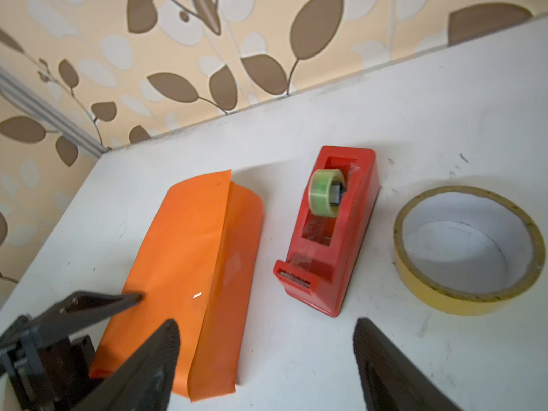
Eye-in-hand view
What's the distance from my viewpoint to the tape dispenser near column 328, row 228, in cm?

about 23.0 centimetres

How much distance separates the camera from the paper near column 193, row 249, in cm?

about 24.8 centimetres

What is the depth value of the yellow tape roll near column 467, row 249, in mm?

about 217 millimetres

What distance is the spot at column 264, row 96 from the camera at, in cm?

about 50.2 centimetres

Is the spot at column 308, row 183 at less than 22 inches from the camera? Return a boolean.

true

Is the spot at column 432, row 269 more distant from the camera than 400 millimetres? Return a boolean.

false

